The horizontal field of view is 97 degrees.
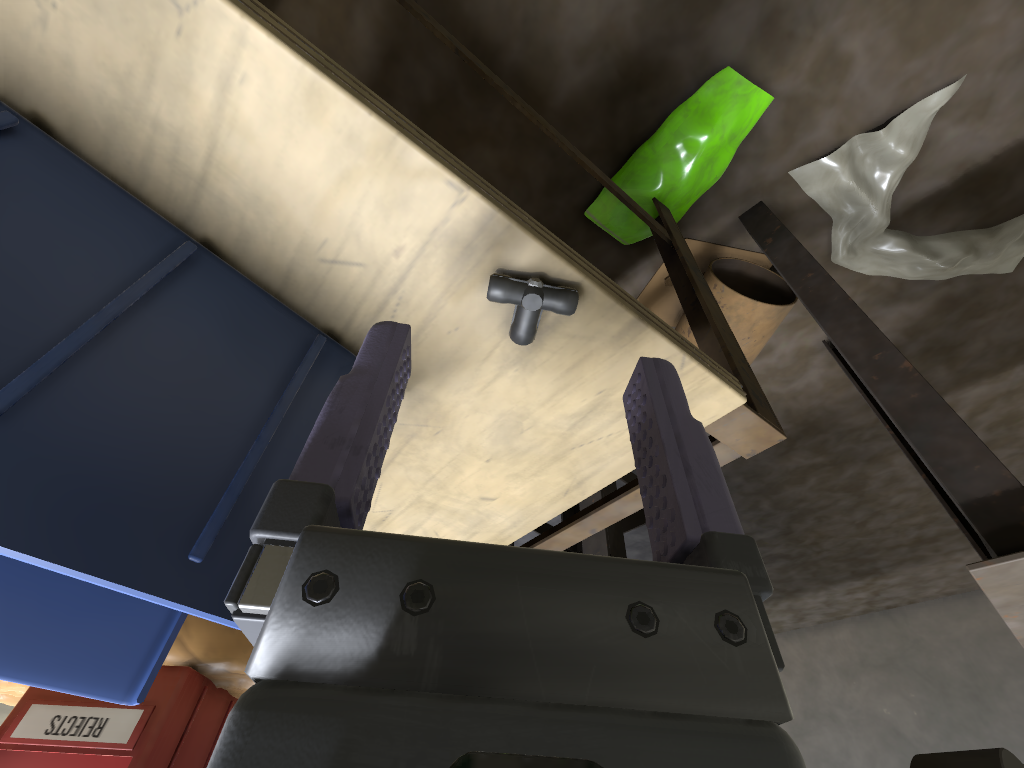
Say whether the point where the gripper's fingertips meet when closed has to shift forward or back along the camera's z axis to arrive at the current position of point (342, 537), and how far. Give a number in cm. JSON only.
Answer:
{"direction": "back", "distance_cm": 6.4}

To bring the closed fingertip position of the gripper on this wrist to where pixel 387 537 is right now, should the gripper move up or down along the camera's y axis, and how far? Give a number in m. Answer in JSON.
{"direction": "down", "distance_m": 0.029}

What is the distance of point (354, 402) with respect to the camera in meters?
0.098

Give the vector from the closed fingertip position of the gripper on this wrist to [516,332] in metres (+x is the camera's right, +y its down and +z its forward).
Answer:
(-0.001, -0.016, 0.066)

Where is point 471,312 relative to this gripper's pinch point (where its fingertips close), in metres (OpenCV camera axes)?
(-0.021, -0.026, 0.073)

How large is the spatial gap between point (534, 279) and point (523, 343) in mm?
29

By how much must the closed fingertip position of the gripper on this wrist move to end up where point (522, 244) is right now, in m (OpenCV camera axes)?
(0.001, -0.049, 0.049)

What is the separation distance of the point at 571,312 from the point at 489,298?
0.034 meters

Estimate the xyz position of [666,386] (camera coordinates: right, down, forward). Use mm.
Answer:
(40, 1, 117)

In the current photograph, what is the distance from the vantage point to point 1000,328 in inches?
26.02

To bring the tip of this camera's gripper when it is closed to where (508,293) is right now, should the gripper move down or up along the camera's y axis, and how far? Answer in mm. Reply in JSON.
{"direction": "up", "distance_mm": 30}

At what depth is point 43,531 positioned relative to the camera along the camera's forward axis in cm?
10.9

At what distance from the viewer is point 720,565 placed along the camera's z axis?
0.081 meters

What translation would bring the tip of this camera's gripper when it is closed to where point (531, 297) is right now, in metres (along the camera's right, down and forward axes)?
(0.005, -0.029, 0.053)

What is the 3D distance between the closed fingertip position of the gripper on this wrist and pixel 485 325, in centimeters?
8.1

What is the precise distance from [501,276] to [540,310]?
2.2cm

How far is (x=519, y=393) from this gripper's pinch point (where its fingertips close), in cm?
10.6

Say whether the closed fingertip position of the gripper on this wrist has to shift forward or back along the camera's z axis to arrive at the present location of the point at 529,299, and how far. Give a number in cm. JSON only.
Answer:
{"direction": "forward", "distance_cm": 5.3}

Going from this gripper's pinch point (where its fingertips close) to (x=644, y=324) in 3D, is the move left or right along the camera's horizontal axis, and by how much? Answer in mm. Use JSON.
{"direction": "right", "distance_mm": 56}

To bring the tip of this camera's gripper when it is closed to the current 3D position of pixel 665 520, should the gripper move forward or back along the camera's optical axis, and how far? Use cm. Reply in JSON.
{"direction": "back", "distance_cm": 3.4}
